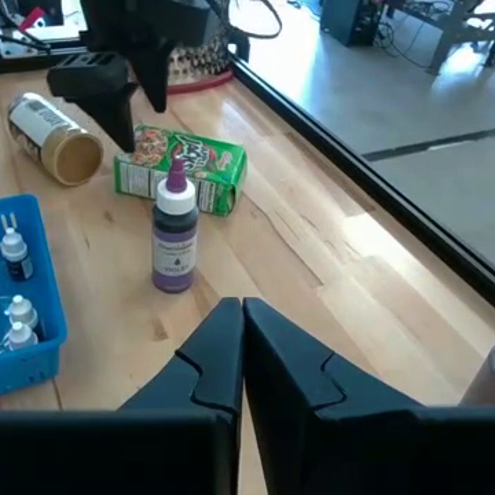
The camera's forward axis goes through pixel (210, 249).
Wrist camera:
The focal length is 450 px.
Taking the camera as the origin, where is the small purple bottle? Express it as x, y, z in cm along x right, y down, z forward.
(-2.3, -2.2, 31.8)
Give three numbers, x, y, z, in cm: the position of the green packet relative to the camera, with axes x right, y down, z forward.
(0.7, -8.6, 45.4)
